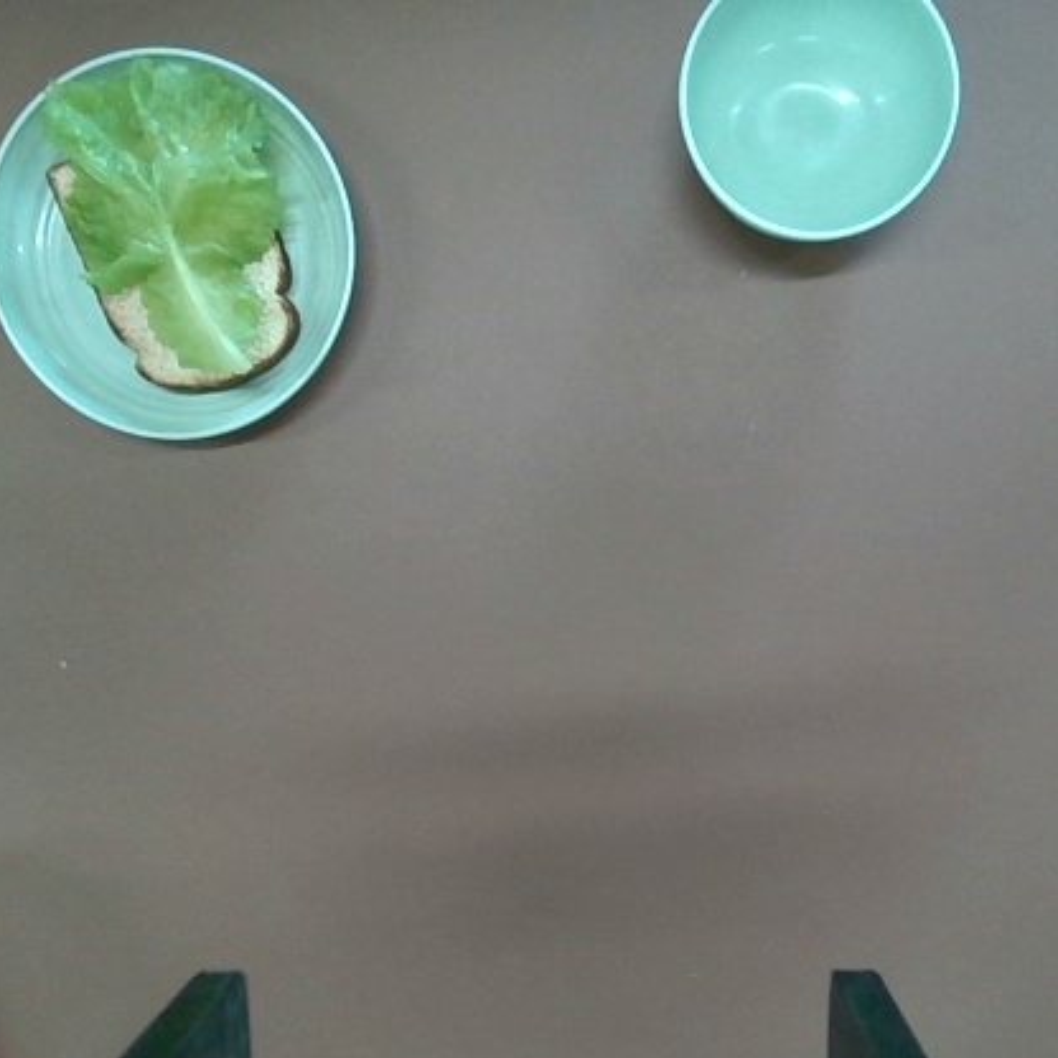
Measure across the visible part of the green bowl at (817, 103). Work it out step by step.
Real span: about 13.4 cm
Edge pixels: (682, 120), (954, 120)
Span in pixels = 954 - 682 = 272 px
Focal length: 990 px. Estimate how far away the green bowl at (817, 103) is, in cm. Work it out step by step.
Depth = focal length * real span / span in pixels = 990 * 13.4 / 272 = 48.8 cm
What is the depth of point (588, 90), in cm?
52.5
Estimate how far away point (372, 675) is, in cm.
56.8
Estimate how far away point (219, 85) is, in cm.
51.2
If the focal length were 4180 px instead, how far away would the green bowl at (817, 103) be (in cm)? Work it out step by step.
Depth = focal length * real span / span in pixels = 4180 * 13.4 / 272 = 205.9 cm
